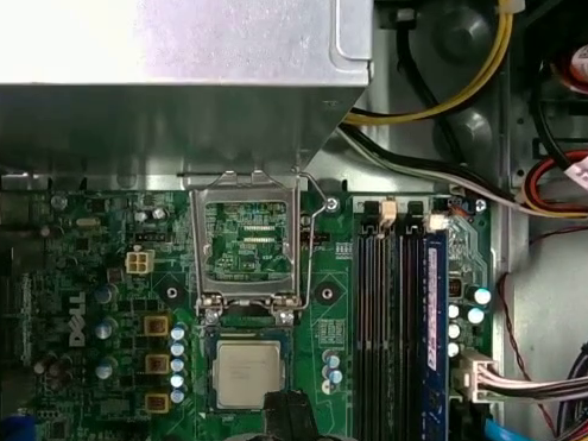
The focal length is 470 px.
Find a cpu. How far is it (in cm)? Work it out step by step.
Pixel: (250, 370)
Edges: (213, 374), (283, 374)
Apparent size = 283 − 213 = 70 px
Real size ≈ 3.3 cm
Distance = focal length × real size / apparent size = 470 × 3.3 / 70 = 22.2 cm
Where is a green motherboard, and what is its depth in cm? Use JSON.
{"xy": [83, 279], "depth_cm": 22.8}
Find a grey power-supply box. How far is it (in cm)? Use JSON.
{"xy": [117, 39], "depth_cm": 8.8}
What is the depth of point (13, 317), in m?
0.228
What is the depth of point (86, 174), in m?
0.232
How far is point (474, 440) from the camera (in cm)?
20.8
